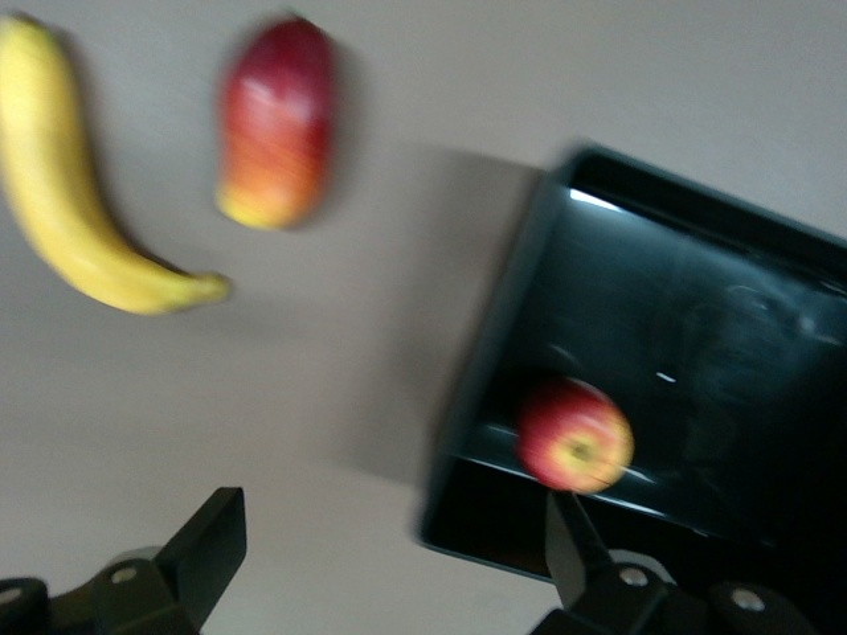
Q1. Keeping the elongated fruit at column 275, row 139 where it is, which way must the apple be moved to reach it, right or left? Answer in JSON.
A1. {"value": "left"}

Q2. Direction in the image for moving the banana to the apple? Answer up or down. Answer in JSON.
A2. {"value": "down"}

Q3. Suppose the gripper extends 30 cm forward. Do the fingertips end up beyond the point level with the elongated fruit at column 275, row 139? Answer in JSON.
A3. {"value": true}

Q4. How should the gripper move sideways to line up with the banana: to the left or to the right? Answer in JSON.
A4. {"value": "left"}

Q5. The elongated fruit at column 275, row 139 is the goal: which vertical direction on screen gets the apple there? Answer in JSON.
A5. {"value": "up"}

